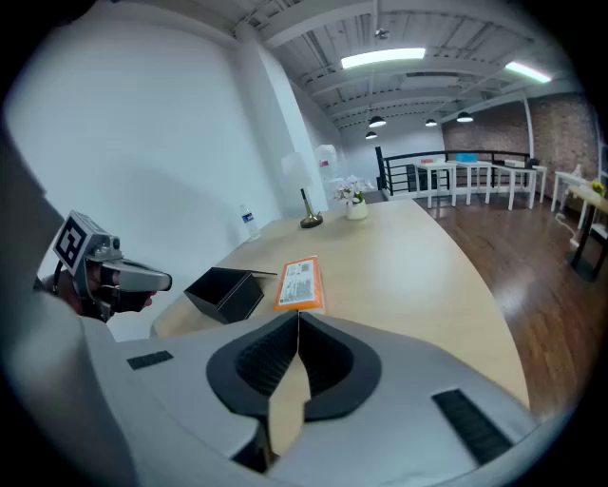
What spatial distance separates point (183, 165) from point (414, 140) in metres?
6.472

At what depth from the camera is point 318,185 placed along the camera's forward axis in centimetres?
160.9

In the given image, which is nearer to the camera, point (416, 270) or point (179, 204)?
point (416, 270)

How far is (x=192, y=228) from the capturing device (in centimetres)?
60.4

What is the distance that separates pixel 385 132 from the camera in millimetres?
4138

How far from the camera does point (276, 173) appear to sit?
125.1cm

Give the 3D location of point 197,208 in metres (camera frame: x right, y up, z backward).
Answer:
(-0.547, 0.171, -0.629)

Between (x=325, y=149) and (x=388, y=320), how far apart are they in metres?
1.970

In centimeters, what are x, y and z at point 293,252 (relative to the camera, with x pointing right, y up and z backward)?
(-4.4, -4.3, -58.3)

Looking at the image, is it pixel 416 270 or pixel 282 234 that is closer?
pixel 416 270

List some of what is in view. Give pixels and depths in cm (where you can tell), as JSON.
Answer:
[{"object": "pack", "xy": [299, 283], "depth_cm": 28.7}, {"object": "container", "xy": [225, 293]}]

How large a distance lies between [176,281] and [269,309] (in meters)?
0.508

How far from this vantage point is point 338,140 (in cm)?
491.3

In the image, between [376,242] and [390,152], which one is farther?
[390,152]

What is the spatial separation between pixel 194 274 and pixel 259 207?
0.663m

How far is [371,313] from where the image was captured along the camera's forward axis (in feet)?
0.848

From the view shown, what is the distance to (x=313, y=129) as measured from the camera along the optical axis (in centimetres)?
306.5

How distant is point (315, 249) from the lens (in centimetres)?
55.2
